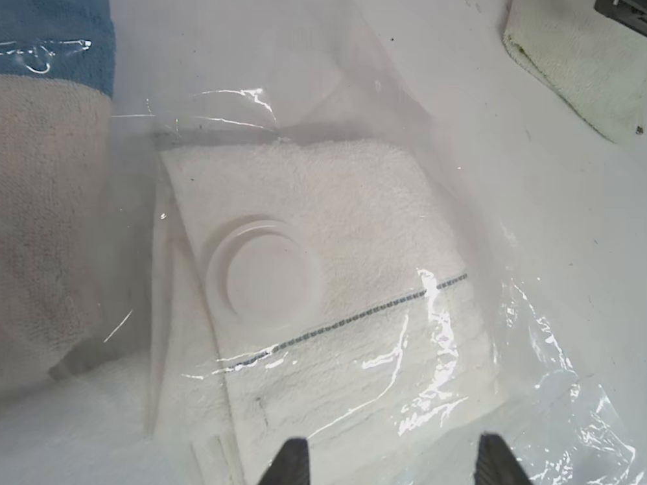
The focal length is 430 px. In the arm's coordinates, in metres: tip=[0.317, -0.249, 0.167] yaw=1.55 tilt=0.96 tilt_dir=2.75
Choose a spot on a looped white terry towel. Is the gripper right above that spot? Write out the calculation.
Looped white terry towel: at (359, 192)
Going straight down, the gripper lands at: (242, 410)
Offset right in the picture ≈ 0.054 m
Offset up in the picture ≈ 0.103 m
Picture right, in the arm's axes = (cos(yaw), sin(yaw)) = (cos(1.55), sin(1.55)) = (0.021, 1.000)
Picture up, in the arm's axes = (-sin(yaw), cos(yaw)) = (-1.000, 0.021)
Move = offset right × picture right + offset up × picture up = 0.054 × (0.021, 1.000) + 0.103 × (-1.000, 0.021) = (-0.102, 0.056) m
Target = tip + move = (0.317, -0.249) + (-0.102, 0.056) = (0.215, -0.193) m
Distance to move = √((-0.102)² + 0.056²) = 0.116 m
Lined up (within 0.02 m)? 0.116 ≥ 0.02, so no
